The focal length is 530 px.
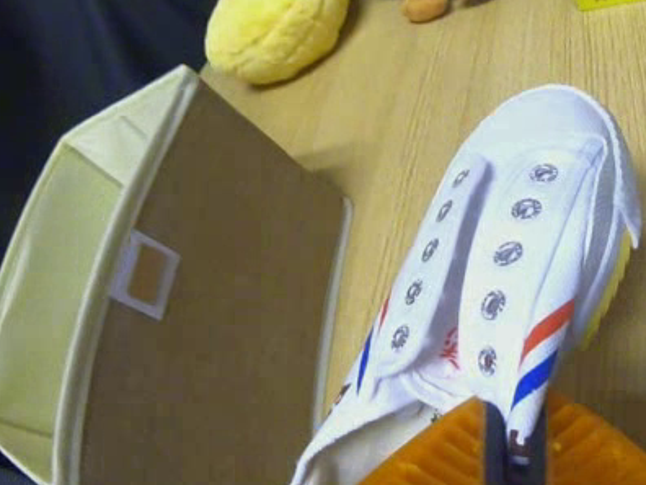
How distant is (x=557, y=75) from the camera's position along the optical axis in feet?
1.095

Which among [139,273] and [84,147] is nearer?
[139,273]

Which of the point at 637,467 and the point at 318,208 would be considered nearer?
the point at 637,467

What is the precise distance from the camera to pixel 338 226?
38.2 cm

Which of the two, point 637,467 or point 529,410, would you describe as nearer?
point 637,467

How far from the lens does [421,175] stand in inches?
14.54

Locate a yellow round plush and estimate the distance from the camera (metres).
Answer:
[279,17], 0.481 metres

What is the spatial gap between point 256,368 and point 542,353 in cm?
19.3

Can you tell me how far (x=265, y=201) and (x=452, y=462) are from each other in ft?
0.769

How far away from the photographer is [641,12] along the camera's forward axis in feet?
1.006

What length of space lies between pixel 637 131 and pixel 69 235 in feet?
1.413

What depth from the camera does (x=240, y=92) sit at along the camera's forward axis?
60.9 cm

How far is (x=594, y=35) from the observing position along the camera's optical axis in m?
0.327

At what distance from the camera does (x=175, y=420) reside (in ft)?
0.774

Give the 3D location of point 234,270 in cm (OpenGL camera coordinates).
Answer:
(-4.9, -1.8, -28.8)

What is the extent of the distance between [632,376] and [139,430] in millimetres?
234

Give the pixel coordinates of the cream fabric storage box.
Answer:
[38,304]

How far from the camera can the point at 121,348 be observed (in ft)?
0.722

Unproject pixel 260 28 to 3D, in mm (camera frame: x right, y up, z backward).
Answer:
(-75, 232, -490)
